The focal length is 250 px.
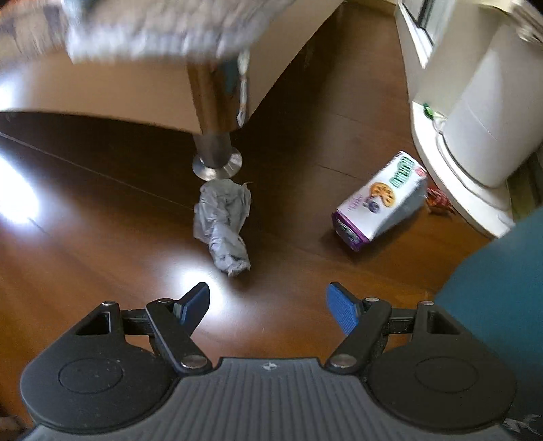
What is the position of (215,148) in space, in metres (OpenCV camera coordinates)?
(-0.070, -0.102, 0.315)

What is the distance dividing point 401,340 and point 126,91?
0.395 metres

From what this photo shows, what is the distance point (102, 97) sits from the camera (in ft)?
0.575

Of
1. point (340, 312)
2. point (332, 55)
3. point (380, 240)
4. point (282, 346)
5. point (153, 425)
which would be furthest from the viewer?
point (332, 55)

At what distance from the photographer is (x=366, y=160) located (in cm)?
38.7

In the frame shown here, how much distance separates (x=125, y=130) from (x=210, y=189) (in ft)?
0.871

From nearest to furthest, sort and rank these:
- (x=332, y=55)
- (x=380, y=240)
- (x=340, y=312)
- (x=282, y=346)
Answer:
(x=340, y=312) < (x=282, y=346) < (x=380, y=240) < (x=332, y=55)

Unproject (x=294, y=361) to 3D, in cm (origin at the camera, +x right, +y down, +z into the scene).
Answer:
(0.7, 3.7, 6.0)

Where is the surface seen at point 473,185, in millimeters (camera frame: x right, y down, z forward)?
(397, -78, 362)

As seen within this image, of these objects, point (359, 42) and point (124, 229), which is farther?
point (359, 42)

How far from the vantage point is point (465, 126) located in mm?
321

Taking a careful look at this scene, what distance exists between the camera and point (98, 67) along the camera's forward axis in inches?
5.40

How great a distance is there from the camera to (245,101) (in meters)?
0.180

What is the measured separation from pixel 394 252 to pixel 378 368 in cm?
29.6

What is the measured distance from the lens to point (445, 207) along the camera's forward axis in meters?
0.333

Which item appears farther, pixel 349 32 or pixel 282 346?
pixel 349 32

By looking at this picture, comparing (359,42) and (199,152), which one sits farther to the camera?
(359,42)

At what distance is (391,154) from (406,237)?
16.6 centimetres

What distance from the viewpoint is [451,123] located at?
35.2 cm

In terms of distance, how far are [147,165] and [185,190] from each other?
9.2 cm

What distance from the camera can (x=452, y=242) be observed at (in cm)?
32.4

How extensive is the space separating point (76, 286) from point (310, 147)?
41.7cm

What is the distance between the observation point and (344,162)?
0.381 metres
